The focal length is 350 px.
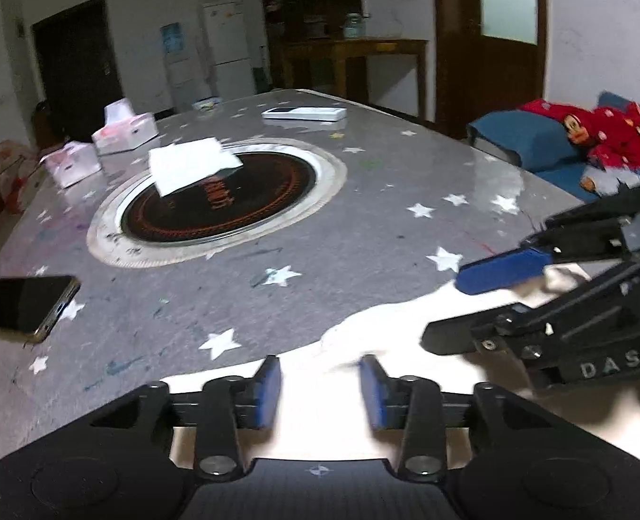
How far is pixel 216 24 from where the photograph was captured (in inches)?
134.91

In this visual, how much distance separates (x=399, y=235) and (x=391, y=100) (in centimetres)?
277.6

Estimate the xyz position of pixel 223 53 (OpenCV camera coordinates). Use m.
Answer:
(-1.172, -2.543, 3.658)

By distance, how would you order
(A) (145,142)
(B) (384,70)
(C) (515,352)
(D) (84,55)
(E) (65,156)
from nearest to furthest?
1. (C) (515,352)
2. (E) (65,156)
3. (A) (145,142)
4. (B) (384,70)
5. (D) (84,55)

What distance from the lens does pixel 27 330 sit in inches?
8.20

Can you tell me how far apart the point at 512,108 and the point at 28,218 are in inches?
96.25

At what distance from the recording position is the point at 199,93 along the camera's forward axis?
4.077 meters

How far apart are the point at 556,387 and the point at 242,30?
4675mm

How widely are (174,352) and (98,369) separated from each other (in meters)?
0.058

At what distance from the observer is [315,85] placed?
11.634ft

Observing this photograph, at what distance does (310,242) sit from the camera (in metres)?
0.280

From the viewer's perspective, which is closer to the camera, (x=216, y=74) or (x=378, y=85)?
(x=378, y=85)

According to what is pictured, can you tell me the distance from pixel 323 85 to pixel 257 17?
170.0cm

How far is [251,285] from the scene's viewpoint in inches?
9.54

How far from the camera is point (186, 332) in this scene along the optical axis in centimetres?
21.0

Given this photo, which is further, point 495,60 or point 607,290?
point 495,60

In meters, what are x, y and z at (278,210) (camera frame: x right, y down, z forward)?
(-0.039, -0.047, 0.332)

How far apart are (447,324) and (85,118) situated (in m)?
4.856

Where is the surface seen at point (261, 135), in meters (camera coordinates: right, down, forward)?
(-0.095, -0.204, 0.547)

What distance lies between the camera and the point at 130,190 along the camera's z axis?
432 mm

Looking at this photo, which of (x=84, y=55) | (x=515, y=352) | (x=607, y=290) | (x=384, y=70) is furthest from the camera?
(x=84, y=55)

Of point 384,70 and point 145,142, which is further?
point 384,70

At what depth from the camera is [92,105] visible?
3.460 m
